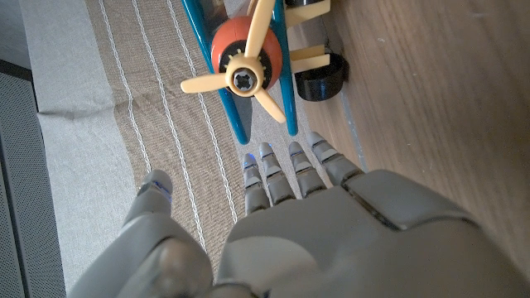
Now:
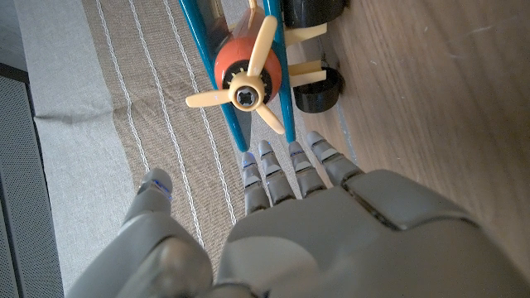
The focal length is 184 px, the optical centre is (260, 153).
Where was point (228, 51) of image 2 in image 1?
[225, 33]
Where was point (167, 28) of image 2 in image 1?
[169, 24]
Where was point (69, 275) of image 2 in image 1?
[70, 270]
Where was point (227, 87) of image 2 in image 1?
[224, 70]
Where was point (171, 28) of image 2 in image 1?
[172, 24]
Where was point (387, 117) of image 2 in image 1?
[397, 99]
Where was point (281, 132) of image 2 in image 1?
[282, 121]
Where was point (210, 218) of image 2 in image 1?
[211, 215]
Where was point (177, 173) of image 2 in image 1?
[178, 169]
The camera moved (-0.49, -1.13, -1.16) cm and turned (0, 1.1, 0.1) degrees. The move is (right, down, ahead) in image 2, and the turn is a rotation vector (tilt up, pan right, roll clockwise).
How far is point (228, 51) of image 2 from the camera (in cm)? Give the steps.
Same point in image 1: (225, 33)
Lens distortion: small, but non-square pixels can throw off triangulation
Depth by eye ≈ 18.6 cm
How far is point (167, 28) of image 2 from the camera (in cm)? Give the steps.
Same point in image 1: (169, 24)
Lens distortion: small, but non-square pixels can throw off triangulation
Depth by eye ≈ 57.4 cm
